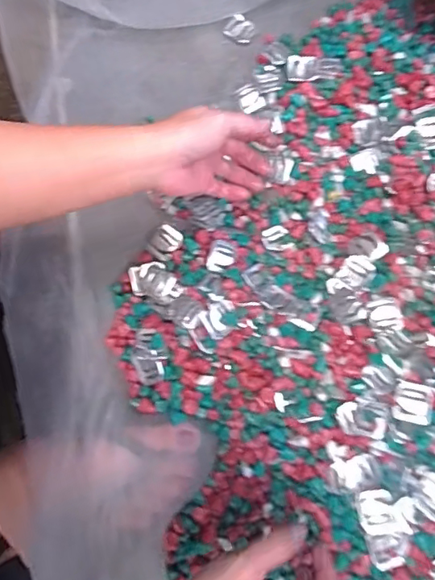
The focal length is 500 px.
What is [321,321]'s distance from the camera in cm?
51.1

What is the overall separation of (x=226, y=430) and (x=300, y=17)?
49.2 cm

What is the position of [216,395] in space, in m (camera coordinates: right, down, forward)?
(0.000, 0.100, 0.504)

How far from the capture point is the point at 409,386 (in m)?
0.472

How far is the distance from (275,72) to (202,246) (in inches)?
9.11

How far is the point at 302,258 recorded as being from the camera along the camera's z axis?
1.763ft

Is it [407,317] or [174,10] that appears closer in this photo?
[407,317]

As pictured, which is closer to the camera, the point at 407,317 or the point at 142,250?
the point at 407,317

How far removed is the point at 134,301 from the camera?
0.541 meters

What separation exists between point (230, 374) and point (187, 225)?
162 millimetres

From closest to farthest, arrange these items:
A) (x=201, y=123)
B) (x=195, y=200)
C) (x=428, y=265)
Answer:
(x=201, y=123)
(x=428, y=265)
(x=195, y=200)

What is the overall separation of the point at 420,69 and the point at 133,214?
1.194ft

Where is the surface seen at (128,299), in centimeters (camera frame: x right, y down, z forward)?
(-9.2, 0.7, 54.2)

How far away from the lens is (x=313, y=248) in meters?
0.535

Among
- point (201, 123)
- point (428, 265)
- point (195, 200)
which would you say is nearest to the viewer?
point (201, 123)

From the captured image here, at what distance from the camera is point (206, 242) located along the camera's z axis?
52.3cm

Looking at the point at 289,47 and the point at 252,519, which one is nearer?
the point at 252,519

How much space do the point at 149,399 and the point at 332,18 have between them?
0.483 metres

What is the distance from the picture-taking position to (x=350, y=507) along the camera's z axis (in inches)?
19.50

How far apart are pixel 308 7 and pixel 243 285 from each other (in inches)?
14.19

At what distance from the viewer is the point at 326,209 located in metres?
0.541

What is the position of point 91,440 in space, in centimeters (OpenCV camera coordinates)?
(-11.3, 13.4, 48.6)

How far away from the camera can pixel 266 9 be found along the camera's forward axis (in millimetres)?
572
